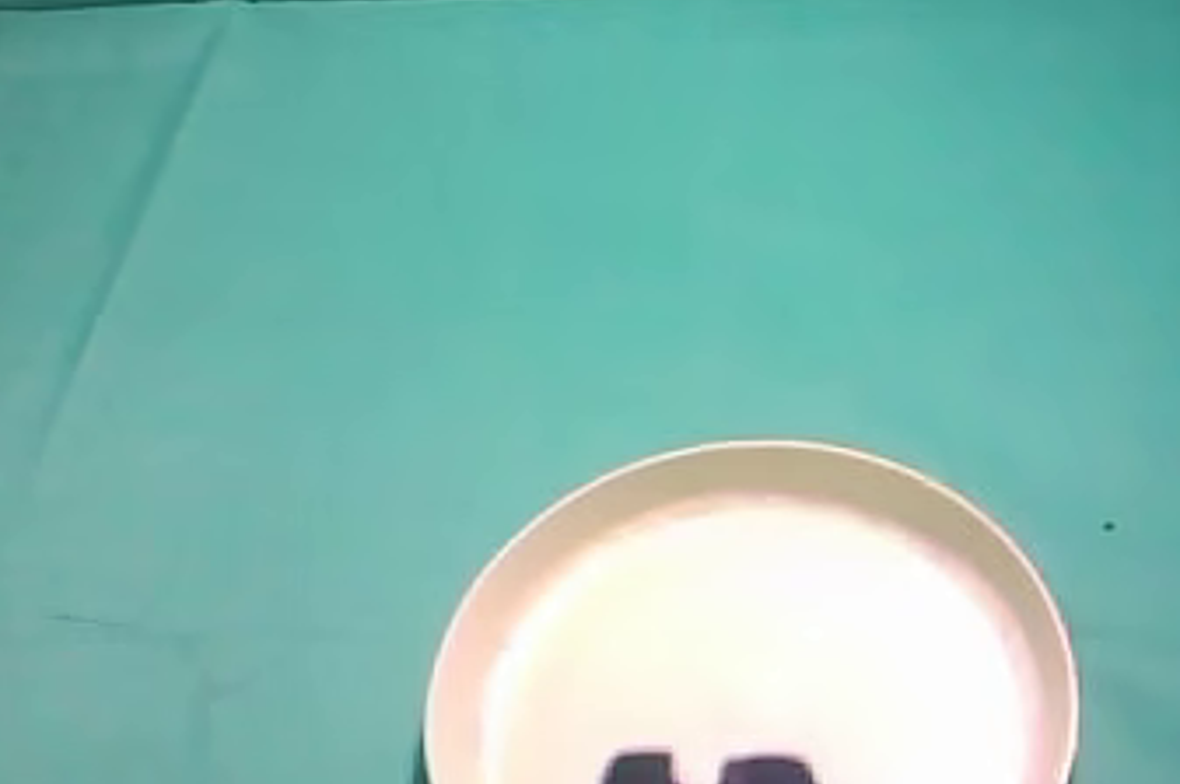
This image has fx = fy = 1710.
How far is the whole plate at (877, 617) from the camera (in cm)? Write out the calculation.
True size ≈ 18.5 cm
Edge pixels: (425, 719), (1076, 719)
Size in pixels = 1076 - 425 = 651 px
Distance from the camera = focal length · true size / size in pixels = 1710 · 18.5 / 651 = 48.6 cm
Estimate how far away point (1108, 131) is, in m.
0.679
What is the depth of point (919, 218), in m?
0.659
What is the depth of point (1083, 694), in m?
0.504
